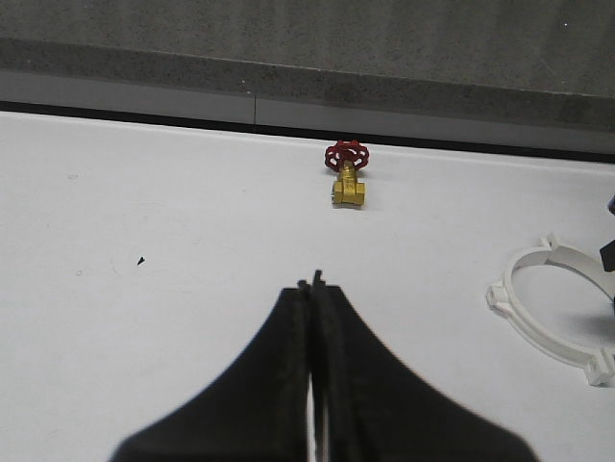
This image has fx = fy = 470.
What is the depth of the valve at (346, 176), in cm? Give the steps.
Actual size ≈ 7.1 cm
Edges: (346, 141), (346, 202)
Size in the image = 202 - 141 = 61 px
Distance from the camera = focal length * actual size / size in the image = 470 * 7.1 / 61 = 54.7 cm
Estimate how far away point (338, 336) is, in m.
0.094
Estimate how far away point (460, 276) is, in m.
0.460
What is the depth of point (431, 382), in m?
0.369
